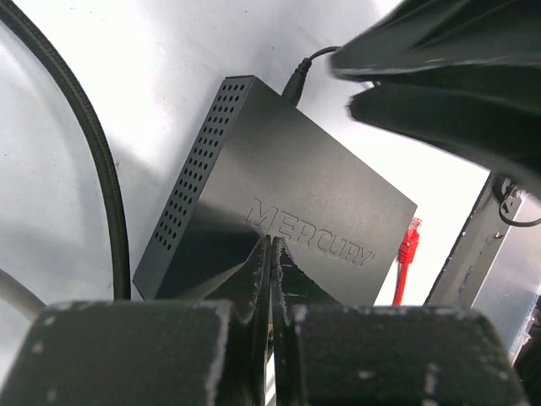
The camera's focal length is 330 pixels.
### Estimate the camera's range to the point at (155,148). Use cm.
13.7 centimetres or so.

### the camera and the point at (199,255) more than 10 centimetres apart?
yes

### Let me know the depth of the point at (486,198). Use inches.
It's about 14.8 inches away.

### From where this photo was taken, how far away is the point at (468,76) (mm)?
The point at (468,76) sits about 108 millimetres away.

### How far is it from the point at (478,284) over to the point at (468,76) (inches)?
My estimate is 15.9 inches.

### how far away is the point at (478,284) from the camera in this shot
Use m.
0.426 metres from the camera.

